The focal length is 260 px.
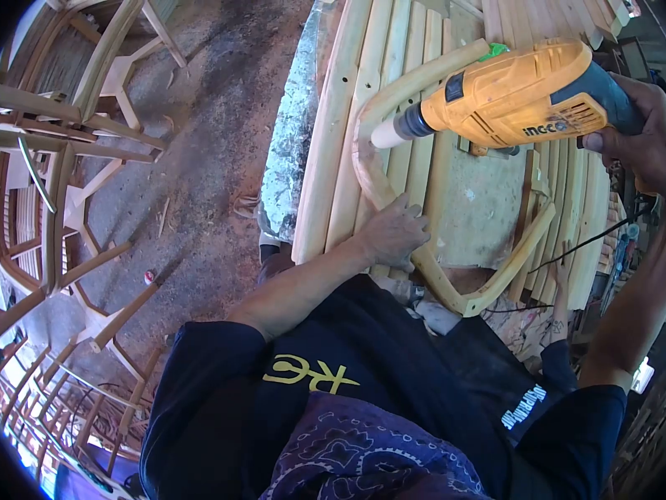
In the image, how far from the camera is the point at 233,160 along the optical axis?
1.126 meters

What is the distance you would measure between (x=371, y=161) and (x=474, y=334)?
35.17 inches

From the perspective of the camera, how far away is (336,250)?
39.7cm

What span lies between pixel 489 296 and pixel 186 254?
1309mm

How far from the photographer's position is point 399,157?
1.495 feet

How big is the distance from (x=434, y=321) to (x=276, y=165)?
3.458 ft

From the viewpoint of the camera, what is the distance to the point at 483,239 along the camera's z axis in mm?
660

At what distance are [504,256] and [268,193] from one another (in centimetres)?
73.5

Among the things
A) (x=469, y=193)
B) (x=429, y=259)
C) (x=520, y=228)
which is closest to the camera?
(x=429, y=259)

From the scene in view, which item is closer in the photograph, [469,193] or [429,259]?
[429,259]

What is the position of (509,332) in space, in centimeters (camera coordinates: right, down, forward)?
(170.7, 82.5, 196.8)

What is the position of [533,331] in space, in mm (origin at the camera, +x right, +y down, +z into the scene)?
(2089, 888, 1974)

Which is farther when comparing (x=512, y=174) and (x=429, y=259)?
(x=512, y=174)

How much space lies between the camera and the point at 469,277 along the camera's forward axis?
1742mm

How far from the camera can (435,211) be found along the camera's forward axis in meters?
0.494

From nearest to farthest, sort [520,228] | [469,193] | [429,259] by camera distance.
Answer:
[429,259], [469,193], [520,228]

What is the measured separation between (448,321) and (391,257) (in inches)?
34.43

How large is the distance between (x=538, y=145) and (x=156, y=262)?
1.799 metres

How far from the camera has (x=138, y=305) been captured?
93.3cm

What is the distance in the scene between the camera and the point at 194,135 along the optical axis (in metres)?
1.037

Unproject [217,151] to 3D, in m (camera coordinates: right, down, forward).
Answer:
(-0.566, -0.469, 1.090)

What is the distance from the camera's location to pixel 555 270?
0.644 m
